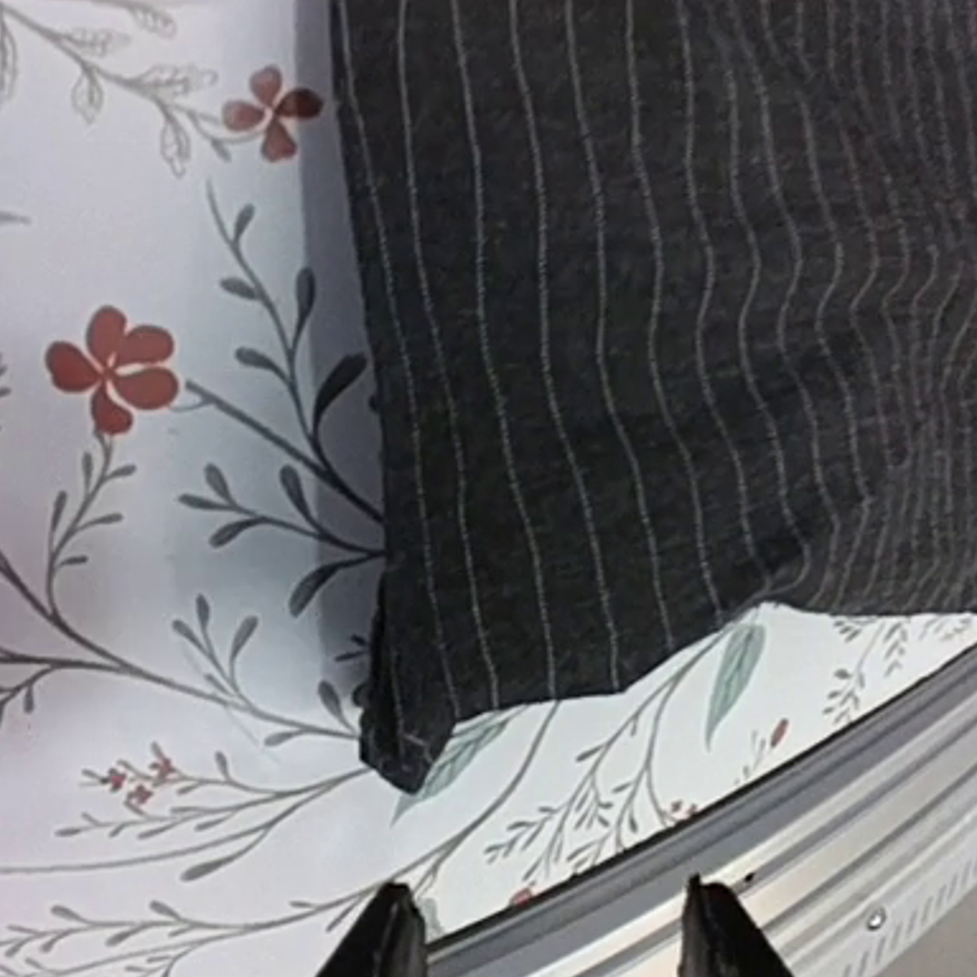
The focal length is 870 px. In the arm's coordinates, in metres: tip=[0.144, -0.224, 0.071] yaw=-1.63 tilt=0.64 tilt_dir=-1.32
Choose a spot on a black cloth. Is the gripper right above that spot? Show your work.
Black cloth: pixel (754, 184)
Spot straight below the gripper: (330, 687)
Error right in the picture ≈ 0.089 m
Error up in the picture ≈ 0.088 m
Picture right, in the arm's axes = (cos(yaw), sin(yaw)) = (cos(-1.63), sin(-1.63)) = (-0.059, -0.998)
Picture up, in the arm's axes = (-sin(yaw), cos(yaw)) = (0.998, -0.059)
Move = error right × picture right + error up × picture up = 0.089 × (-0.059, -0.998) + 0.088 × (0.998, -0.059) = (0.083, -0.094) m
Goal = tip + move = (0.144, -0.224) + (0.083, -0.094) = (0.227, -0.318) m
Length of the move = √(0.083² + (-0.094)²) = 0.125 m
Lined up (within 0.02 m)? 0.125 ≥ 0.02, so no
